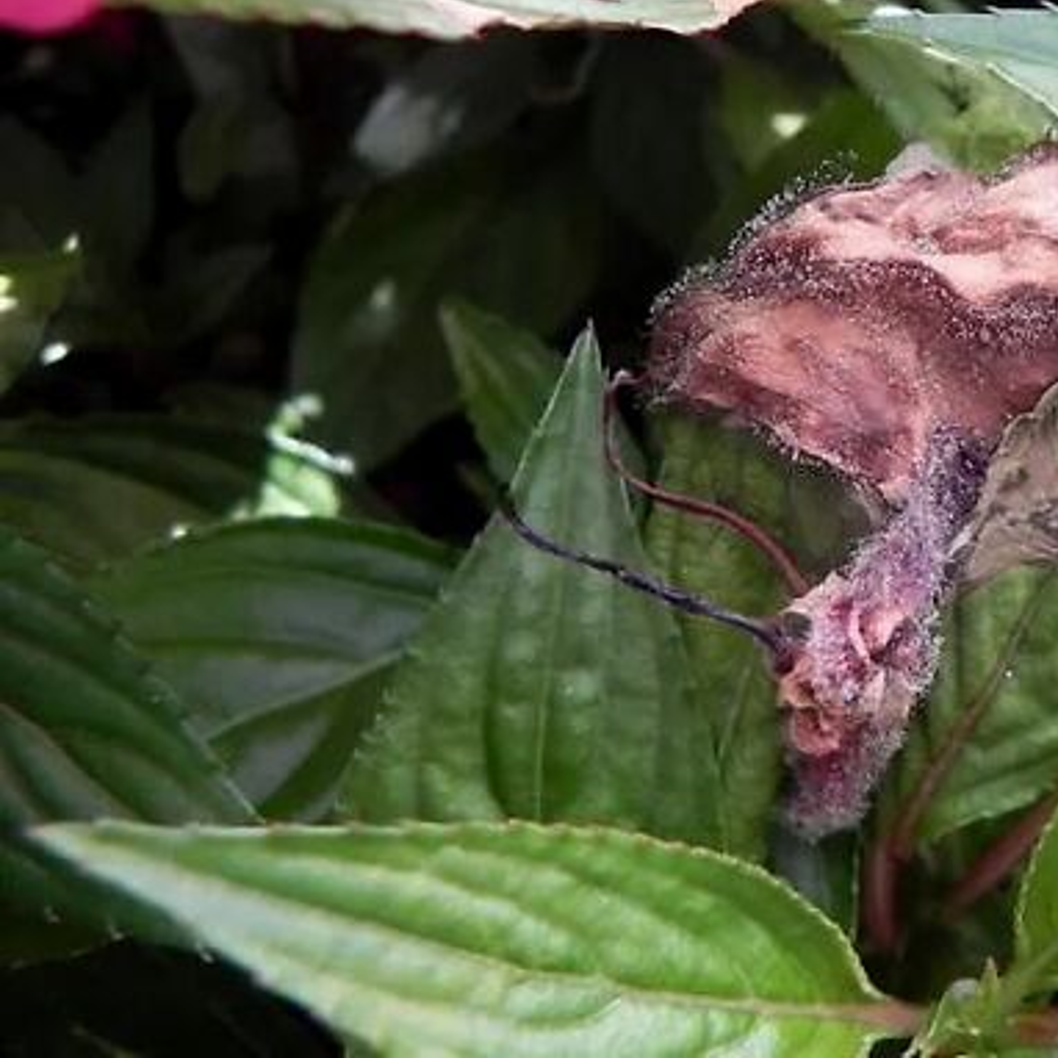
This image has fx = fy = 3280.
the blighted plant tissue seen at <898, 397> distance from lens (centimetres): 27.6
